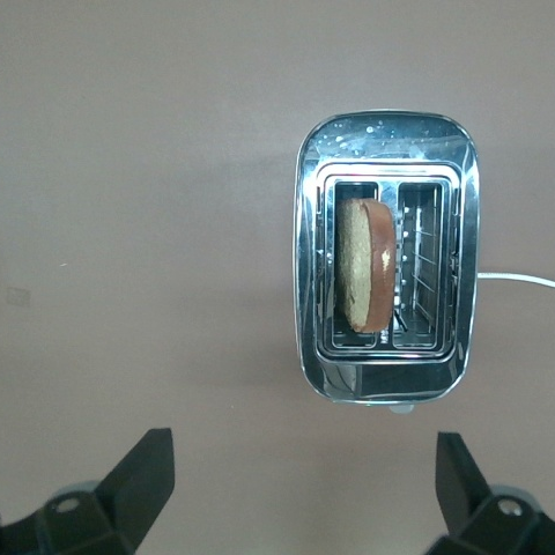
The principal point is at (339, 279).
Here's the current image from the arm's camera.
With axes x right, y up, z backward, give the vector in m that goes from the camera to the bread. (0.020, 0.032, -0.336)
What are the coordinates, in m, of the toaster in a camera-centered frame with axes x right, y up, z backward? (0.057, 0.095, -0.359)
